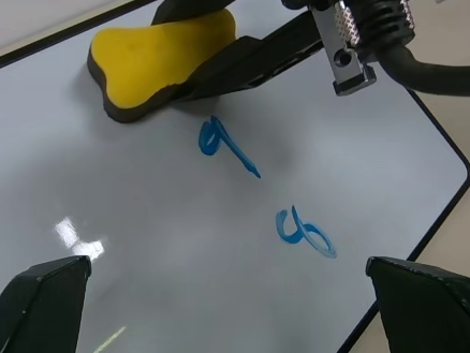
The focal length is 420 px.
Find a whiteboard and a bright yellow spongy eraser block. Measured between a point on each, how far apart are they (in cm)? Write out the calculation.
Whiteboard: pixel (219, 310), depth ≈ 16.7 cm
Bright yellow spongy eraser block: pixel (140, 65), depth ≈ 17.2 cm
Offset in the image plane ≈ 10.5 cm
Depth offset = 17.2 - 16.7 = 0.5 cm
Distance = √(offset in the image plane² + depth offset²) = √(10.5² + 0.5²) = 10.5 cm
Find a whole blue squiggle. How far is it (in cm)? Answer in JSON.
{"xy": [211, 133], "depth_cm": 18.9}
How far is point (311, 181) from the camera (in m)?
0.204
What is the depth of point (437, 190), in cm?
23.8
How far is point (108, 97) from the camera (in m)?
0.167
